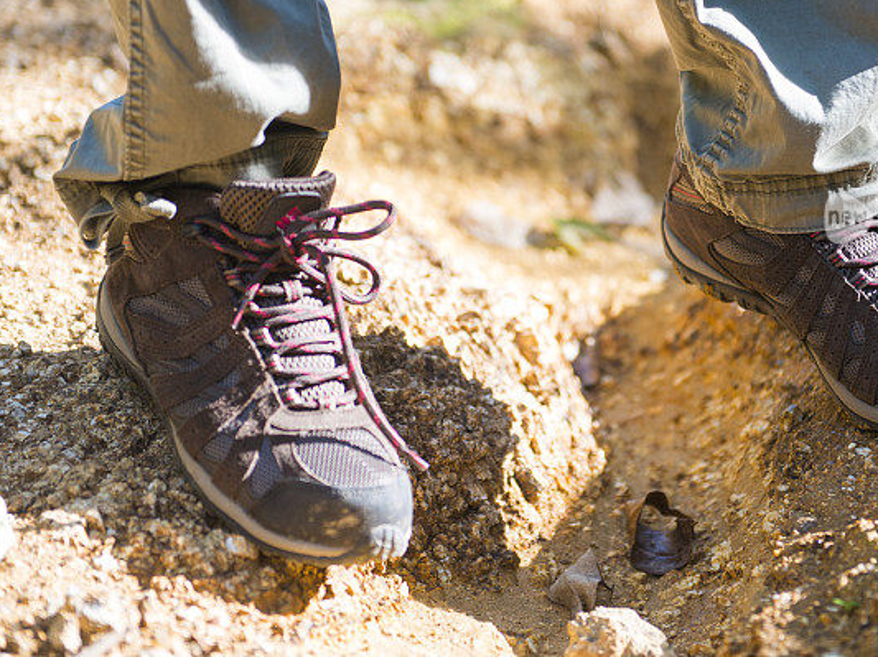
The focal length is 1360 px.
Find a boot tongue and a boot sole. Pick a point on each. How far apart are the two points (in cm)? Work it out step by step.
Boot tongue: at (272, 201), depth ≈ 78.9 cm
Boot sole: at (847, 399), depth ≈ 85.8 cm
Difference across the image ≈ 37.1 cm
Depth difference = 85.8 - 78.9 = 6.9 cm
Straight-line distance = √(difference across the image² + depth difference²) = √(37.1² + 6.9²) = 37.7 cm
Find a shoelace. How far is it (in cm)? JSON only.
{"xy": [305, 302], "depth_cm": 82.4}
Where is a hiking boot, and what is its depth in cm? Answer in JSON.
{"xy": [264, 366], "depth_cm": 78.9}
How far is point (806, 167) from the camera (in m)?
0.816
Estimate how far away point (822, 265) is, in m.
0.870
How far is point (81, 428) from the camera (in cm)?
83.5
